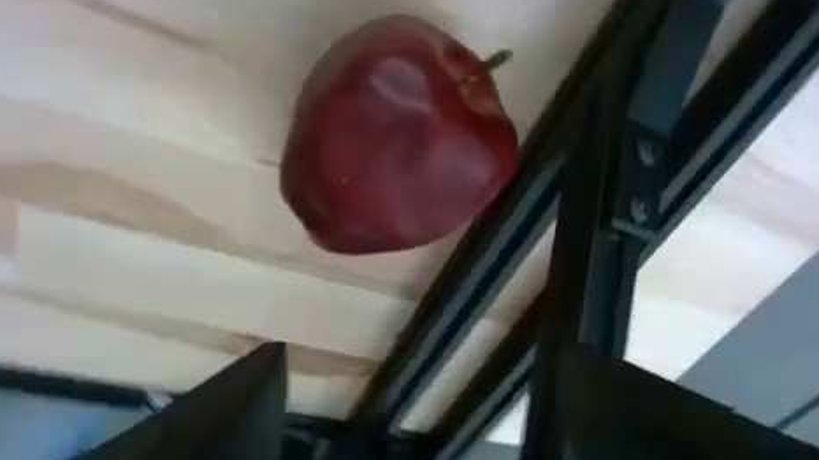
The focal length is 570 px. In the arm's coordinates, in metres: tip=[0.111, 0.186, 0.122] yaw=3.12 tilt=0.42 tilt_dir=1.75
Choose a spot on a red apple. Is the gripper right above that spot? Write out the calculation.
Red apple: at (398, 136)
Spot straight below the gripper: (400, 165)
Error right in the picture ≈ 0.000 m
Error up in the picture ≈ 0.008 m
Picture right, in the arm's axes = (cos(yaw), sin(yaw)) = (cos(3.12), sin(3.12)) = (-1.000, 0.022)
Picture up, in the arm's axes = (-sin(yaw), cos(yaw)) = (-0.022, -1.000)
Move = error right × picture right + error up × picture up = 0.000 × (-1.000, 0.022) + 0.008 × (-0.022, -1.000) = (0.000, -0.008) m
Target = tip + move = (0.111, 0.186) + (0.000, -0.008) = (0.111, 0.178) m
Length of the move = √(0.000² + (-0.008)²) = 0.008 m
Lined up (within 0.02 m)? 0.008 < 0.02, so yes
